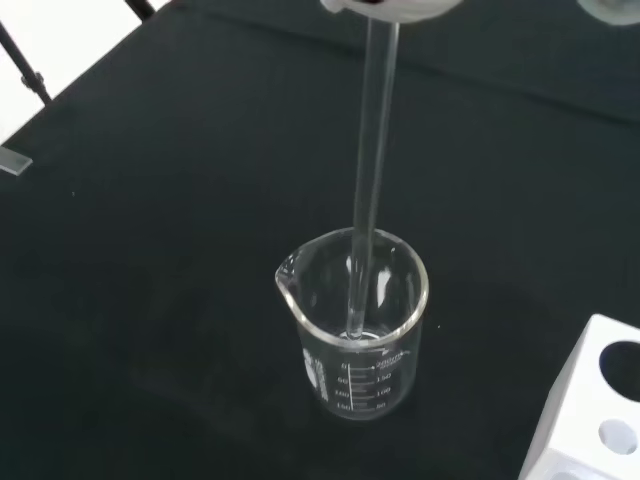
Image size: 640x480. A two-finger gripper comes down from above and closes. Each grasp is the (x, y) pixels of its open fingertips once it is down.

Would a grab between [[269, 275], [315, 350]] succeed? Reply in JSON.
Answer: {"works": false, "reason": "finger_hits_object"}

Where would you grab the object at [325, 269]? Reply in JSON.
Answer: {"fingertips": [[259, 252], [423, 234]]}

